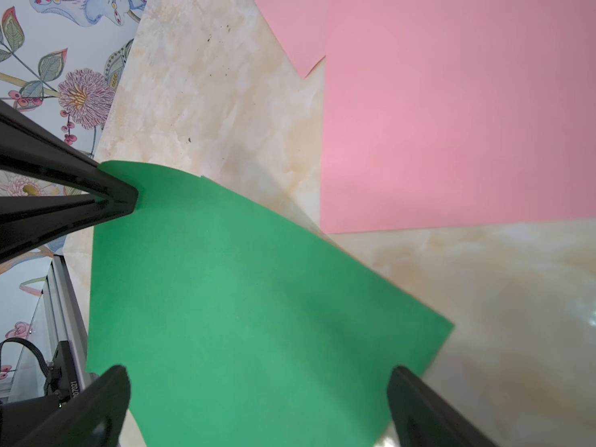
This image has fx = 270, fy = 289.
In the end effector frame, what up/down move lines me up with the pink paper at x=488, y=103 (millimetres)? Roughly 83 mm up.
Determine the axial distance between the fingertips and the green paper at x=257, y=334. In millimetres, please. Still 49 mm.
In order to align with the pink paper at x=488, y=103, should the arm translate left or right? Right, judging by the image.
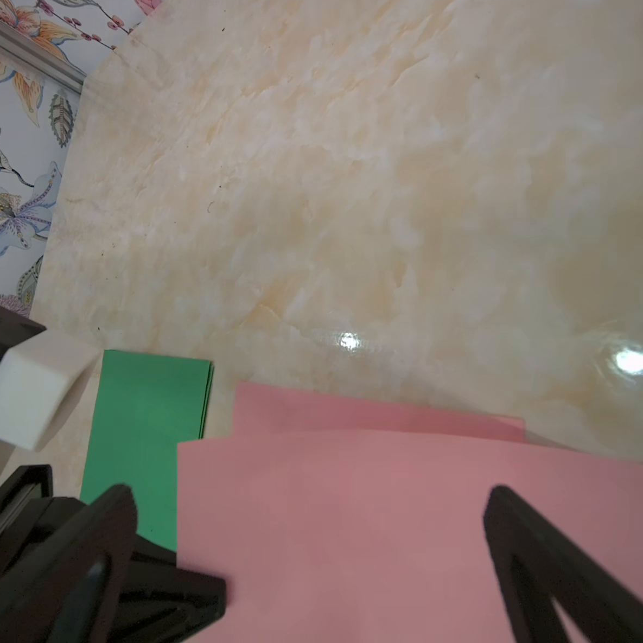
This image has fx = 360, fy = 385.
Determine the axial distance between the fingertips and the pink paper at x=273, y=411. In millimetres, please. Still 130 mm.
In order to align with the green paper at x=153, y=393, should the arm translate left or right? Left, judging by the image.
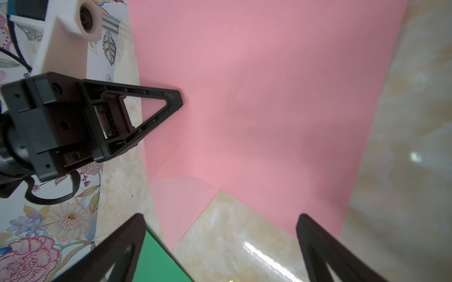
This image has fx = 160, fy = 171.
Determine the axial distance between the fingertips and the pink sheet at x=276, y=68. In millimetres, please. Still 80 mm.
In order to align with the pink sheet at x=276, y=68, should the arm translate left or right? Right, judging by the image.
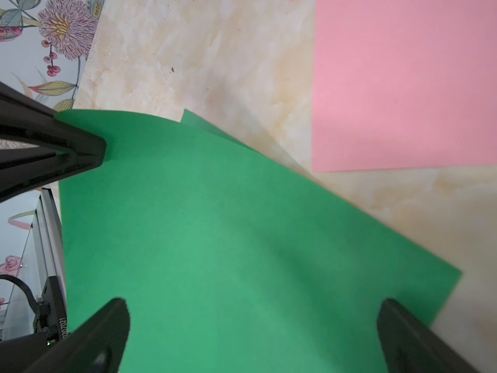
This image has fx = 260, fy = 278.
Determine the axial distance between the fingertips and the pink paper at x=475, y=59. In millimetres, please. Still 34 mm.
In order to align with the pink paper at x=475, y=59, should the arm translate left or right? Right, judging by the image.
